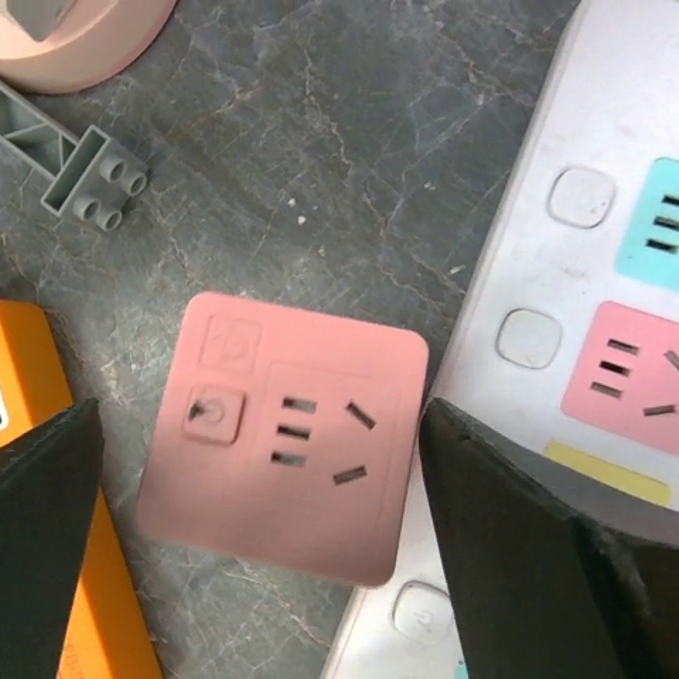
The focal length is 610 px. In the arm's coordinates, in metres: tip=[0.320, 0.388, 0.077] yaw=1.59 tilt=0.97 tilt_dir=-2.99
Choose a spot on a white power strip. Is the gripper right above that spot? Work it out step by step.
White power strip: pixel (661, 129)
Going straight down, the gripper lands at: (260, 410)
Offset right in the image: about 0.105 m
Offset up in the image: about 0.075 m
Image right, in the arm's axes = (cos(yaw), sin(yaw)) = (cos(1.59), sin(1.59)) = (-0.019, 1.000)
Image up, in the arm's axes = (-sin(yaw), cos(yaw)) = (-1.000, -0.019)
Move = offset right * image right + offset up * image up = 0.105 * (-0.019, 1.000) + 0.075 * (-1.000, -0.019) = (-0.077, 0.104) m
Target = tip + move = (0.320, 0.388) + (-0.077, 0.104) = (0.243, 0.492) m
Length of the move = sqrt((-0.077)^2 + 0.104^2) = 0.129 m
Lined up (within 0.02 m)? 0.129 >= 0.02, so no
